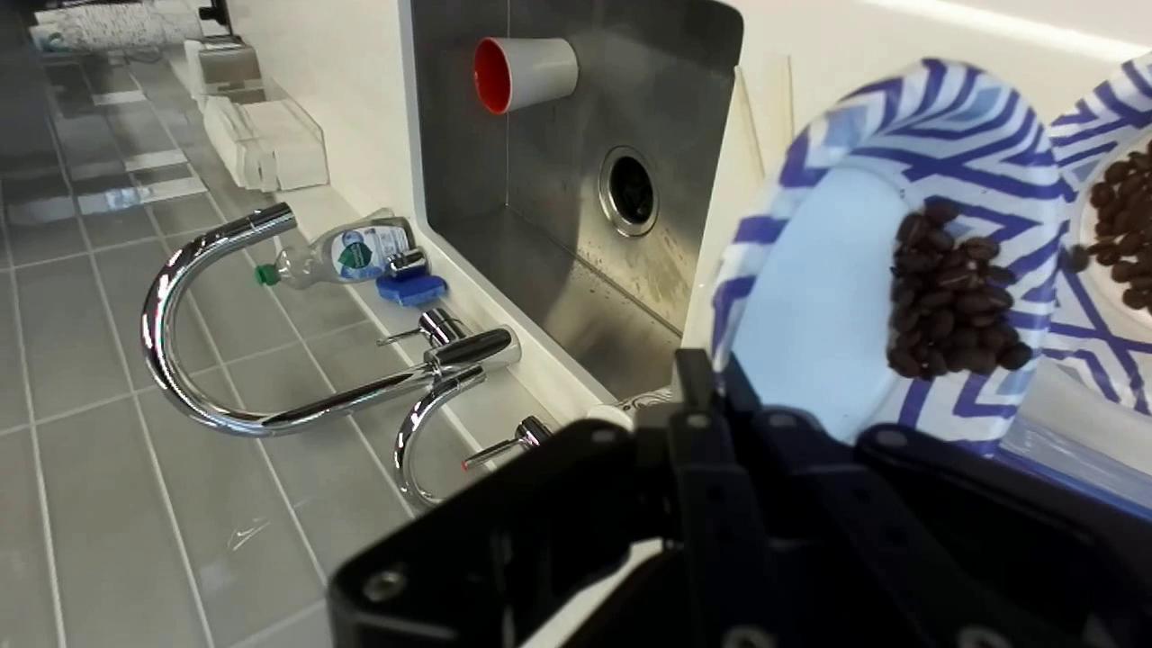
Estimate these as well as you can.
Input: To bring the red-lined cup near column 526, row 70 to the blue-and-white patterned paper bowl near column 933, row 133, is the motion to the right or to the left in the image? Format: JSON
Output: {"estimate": "right"}
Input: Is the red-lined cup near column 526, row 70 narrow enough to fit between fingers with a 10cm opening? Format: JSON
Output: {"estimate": true}
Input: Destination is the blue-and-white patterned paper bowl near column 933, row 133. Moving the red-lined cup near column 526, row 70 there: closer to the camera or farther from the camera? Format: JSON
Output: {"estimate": "closer"}
